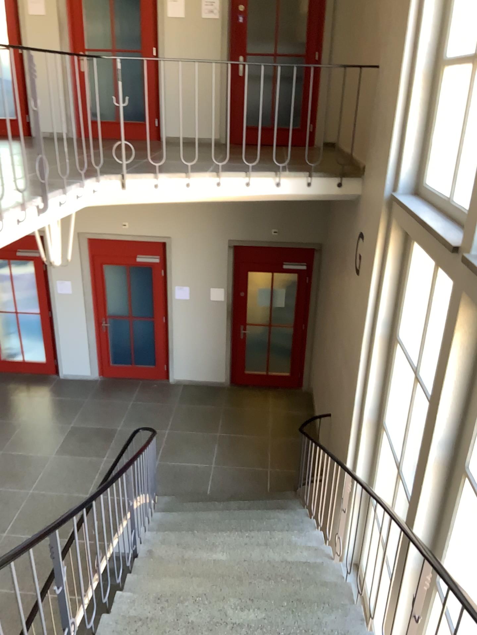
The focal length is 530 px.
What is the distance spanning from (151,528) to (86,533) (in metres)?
1.90

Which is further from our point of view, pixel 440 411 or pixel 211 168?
pixel 211 168

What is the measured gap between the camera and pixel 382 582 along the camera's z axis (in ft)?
9.99

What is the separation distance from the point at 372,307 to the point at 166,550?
2.65 m

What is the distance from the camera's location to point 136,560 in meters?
4.05

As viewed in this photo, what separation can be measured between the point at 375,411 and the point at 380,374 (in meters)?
0.34

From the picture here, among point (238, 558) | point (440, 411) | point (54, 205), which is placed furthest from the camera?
point (238, 558)

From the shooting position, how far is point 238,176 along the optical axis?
4918mm

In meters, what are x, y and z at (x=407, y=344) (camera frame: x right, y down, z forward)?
(1.29, 0.26, 4.05)

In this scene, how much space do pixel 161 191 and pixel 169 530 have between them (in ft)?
9.81

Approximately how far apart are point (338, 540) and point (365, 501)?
907mm

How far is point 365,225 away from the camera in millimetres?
4957

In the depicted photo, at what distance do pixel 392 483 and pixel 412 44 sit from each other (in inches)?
129

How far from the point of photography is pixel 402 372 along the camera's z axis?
4188mm

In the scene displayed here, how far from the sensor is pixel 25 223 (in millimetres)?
3457

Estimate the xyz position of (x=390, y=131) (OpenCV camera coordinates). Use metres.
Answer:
(1.17, -1.38, 4.09)

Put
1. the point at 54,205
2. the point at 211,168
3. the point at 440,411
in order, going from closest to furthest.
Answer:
the point at 440,411 < the point at 54,205 < the point at 211,168

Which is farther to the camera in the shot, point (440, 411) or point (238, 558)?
point (238, 558)

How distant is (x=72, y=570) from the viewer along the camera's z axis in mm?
2662

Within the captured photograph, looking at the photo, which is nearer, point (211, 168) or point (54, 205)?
point (54, 205)

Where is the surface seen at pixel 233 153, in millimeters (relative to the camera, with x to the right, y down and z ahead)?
(-36, -1439, 4875)

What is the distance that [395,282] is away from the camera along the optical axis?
436cm

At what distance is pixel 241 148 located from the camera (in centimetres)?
484
